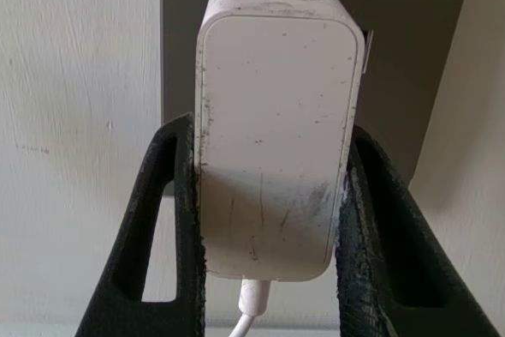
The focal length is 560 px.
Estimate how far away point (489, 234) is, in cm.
21.7
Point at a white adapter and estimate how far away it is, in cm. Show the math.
Position in the image: (280, 52)
Endpoints: (196, 118), (350, 131)
Size in the image = √((350 - 196)² + (131 - 118)²) = 155 px
Real size ≈ 2.9 cm
Depth = focal length · real size / size in the image = 560 · 2.9 / 155 = 10.5 cm
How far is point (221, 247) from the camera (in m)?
0.120
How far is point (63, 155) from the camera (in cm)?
22.1
